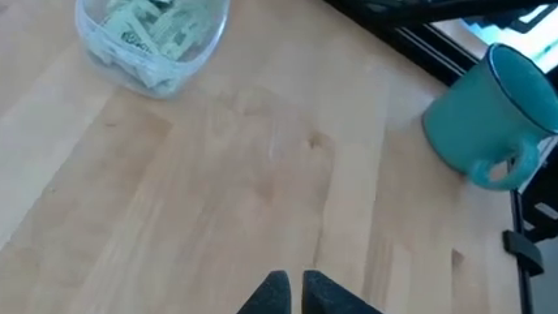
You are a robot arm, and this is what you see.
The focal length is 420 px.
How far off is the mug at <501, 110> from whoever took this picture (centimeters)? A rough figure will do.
About 39 cm.
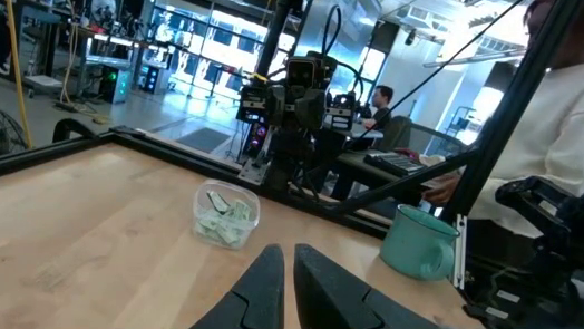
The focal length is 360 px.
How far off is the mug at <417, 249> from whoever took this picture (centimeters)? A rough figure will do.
About 60 cm.
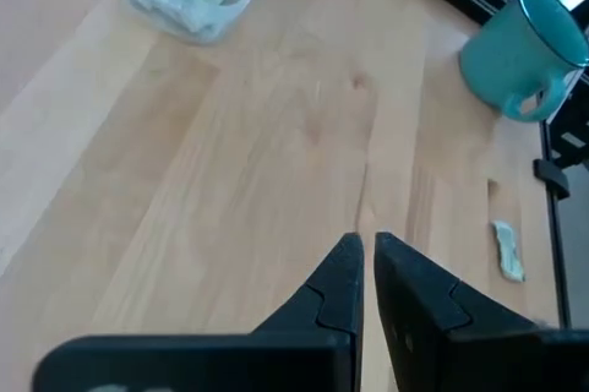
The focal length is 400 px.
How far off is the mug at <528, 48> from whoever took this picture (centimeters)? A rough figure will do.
About 39 cm.
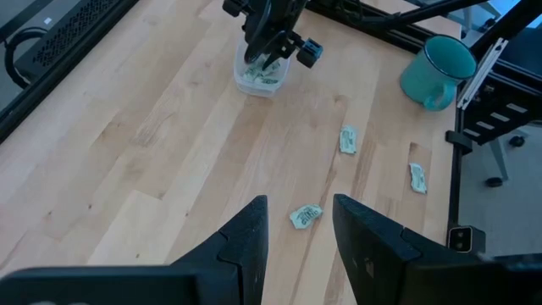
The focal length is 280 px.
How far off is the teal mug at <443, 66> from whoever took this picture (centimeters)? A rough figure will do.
About 55 cm.
